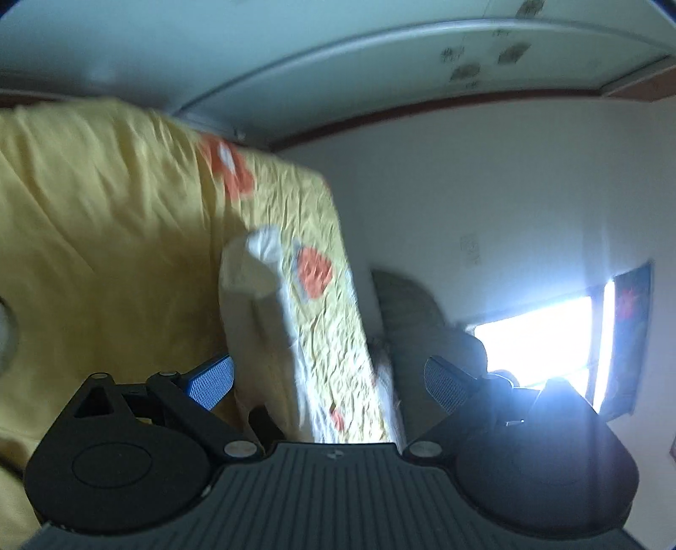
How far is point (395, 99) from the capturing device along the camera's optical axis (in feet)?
4.108

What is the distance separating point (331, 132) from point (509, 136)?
3.053 feet

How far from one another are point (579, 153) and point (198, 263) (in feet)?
6.287

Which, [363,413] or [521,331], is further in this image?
[521,331]

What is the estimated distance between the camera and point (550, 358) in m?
1.584

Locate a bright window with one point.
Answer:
[546, 338]

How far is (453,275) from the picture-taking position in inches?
60.84

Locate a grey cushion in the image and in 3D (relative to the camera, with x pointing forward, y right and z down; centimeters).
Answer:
(406,313), at (161.0, 37.1, 15.9)

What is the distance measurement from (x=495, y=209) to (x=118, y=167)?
63.89 inches

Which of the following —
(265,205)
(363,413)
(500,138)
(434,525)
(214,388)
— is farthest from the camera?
(500,138)

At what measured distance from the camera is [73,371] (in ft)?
0.359

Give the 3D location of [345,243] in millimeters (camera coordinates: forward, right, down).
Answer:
(1600, 55, -202)

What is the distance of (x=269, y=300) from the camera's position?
180 millimetres

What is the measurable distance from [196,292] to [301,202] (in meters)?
0.349

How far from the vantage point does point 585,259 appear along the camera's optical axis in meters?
1.376

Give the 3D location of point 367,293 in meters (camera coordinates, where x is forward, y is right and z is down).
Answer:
(1.633, 0.170, 0.055)

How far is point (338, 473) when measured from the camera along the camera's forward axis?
0.173 ft

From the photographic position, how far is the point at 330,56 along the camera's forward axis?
70.8 centimetres

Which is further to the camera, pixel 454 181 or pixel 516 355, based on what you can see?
pixel 516 355
